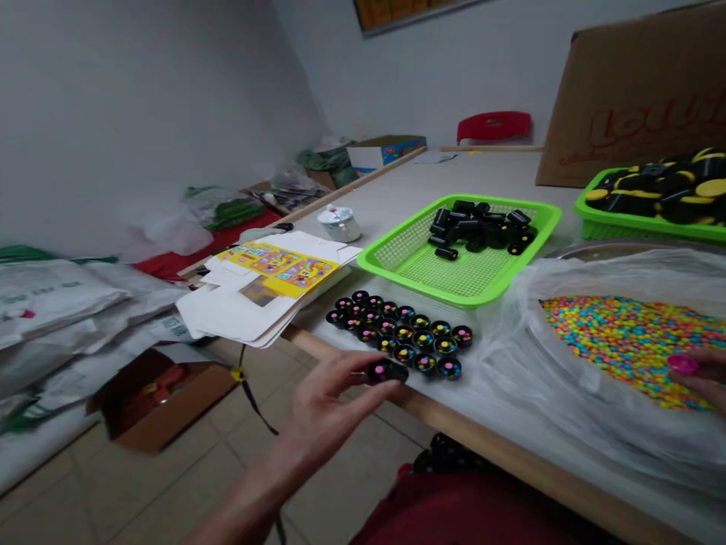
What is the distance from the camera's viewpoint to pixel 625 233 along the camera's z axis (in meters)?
0.338

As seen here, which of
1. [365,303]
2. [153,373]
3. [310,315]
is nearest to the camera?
[365,303]

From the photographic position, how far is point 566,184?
56.6 cm

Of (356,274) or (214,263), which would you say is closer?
(356,274)

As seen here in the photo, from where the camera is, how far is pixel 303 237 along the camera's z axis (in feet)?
2.003

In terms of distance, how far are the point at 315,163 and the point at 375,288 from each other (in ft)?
5.999

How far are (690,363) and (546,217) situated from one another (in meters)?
0.331

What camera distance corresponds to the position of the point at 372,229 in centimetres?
66.2

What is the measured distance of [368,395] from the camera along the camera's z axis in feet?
0.736

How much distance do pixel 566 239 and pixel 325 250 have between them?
0.497 m

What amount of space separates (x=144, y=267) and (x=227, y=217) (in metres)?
0.520

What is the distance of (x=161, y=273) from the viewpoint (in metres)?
1.473

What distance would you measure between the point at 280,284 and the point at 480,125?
1718 millimetres

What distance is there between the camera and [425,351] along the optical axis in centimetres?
32.6

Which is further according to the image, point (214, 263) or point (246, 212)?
point (246, 212)

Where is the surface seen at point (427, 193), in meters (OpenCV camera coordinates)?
(0.207, -0.337, 0.752)

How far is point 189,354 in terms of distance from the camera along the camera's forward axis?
123.5 cm

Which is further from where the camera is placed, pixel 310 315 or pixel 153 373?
pixel 153 373

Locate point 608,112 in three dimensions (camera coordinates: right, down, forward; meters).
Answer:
(0.506, -0.447, 0.409)

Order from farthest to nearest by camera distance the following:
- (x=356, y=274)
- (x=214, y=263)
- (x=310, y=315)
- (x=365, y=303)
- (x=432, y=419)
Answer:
1. (x=214, y=263)
2. (x=356, y=274)
3. (x=310, y=315)
4. (x=365, y=303)
5. (x=432, y=419)

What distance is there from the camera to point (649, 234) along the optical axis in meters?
0.312

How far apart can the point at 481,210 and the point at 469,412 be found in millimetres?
463

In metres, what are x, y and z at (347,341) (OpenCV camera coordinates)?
(-0.022, 0.150, 0.409)
